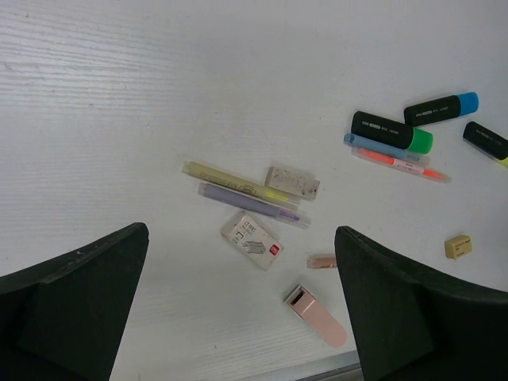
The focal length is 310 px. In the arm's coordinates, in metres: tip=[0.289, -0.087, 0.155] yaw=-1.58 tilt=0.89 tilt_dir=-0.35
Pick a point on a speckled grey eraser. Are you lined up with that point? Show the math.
Speckled grey eraser: pixel (297, 182)
Where the gripper would land if it went straight down: (185, 206)
Offset right in the image ≈ 0.106 m
Offset up in the image ≈ 0.020 m
Image right, in the arm's axes = (cos(yaw), sin(yaw)) = (cos(-1.58), sin(-1.58)) = (-0.009, -1.000)
Image up, in the arm's axes = (-sin(yaw), cos(yaw)) = (1.000, -0.009)
Move = offset right · image right + offset up · image up = 0.106 · (-0.009, -1.000) + 0.020 · (1.000, -0.009) = (0.019, -0.106) m
New position = tip + move = (0.289, -0.087) + (0.019, -0.106) = (0.308, -0.193) m
Distance to move = √(0.019² + (-0.106)²) = 0.108 m
Lined up (within 0.02 m)? 0.108 ≥ 0.02, so no
